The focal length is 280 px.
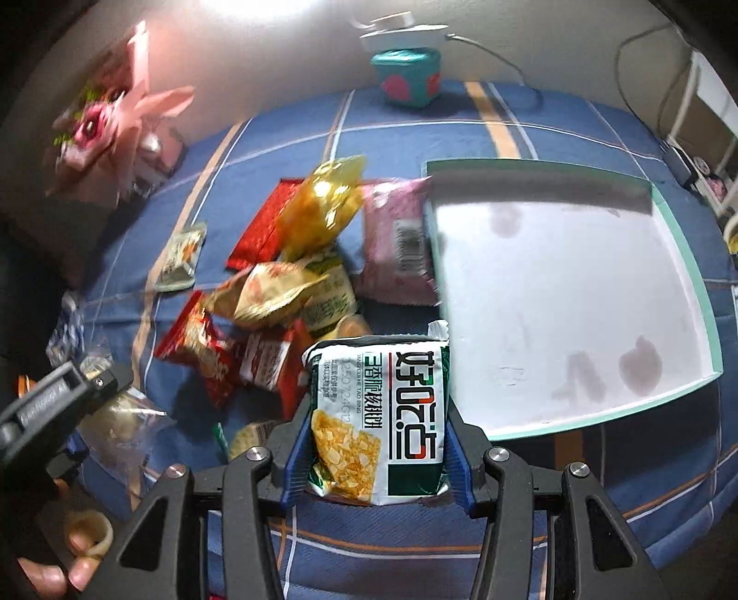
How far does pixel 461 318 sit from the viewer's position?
19.9 cm

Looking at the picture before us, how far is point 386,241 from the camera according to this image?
19.3 centimetres

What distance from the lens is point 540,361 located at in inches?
6.96

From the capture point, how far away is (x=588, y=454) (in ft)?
0.477

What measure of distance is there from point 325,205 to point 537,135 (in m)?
0.295

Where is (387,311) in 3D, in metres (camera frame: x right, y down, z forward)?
(0.010, -0.010, 0.214)

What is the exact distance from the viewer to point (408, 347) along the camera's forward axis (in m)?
0.098

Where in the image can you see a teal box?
(406, 79)

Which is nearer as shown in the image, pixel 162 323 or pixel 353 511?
pixel 353 511

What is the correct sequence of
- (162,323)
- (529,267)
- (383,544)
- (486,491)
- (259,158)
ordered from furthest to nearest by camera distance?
(259,158) → (162,323) → (529,267) → (383,544) → (486,491)

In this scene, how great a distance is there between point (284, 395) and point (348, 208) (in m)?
0.128

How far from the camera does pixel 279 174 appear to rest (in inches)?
11.83

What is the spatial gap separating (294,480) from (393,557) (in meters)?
0.139

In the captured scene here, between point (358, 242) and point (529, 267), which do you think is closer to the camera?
point (529, 267)

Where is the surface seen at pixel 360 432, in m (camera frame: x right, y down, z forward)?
(-0.005, 0.037, 0.093)

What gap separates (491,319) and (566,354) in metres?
0.066

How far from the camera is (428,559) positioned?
141 millimetres

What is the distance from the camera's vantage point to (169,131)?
1.186 feet
